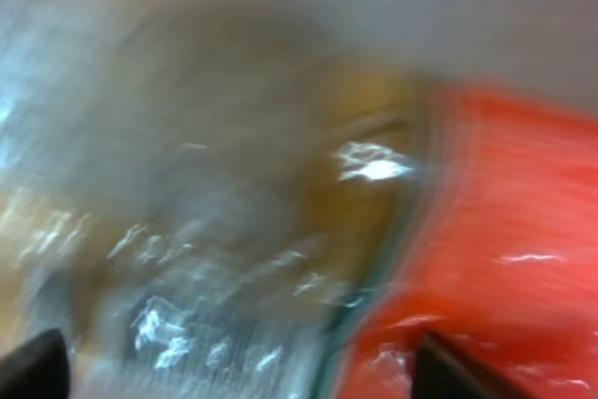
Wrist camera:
Input: How big is the sideways gap from the hand to the red-ended packet at (545, 267), and which way?
Output: 74mm to the right
Input: How far should I advance the hand so its fingertips are level with the red-ended packet at (545, 267)?
Output: around 29mm
